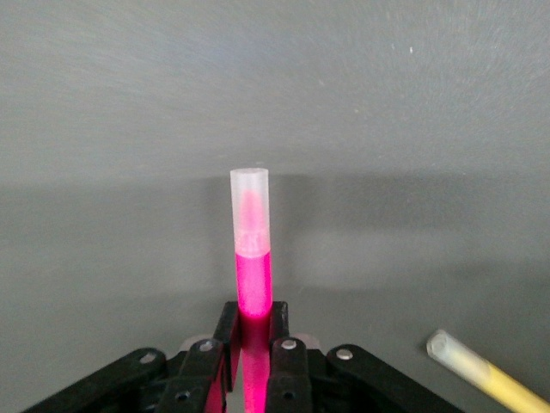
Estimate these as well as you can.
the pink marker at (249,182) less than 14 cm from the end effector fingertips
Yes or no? yes
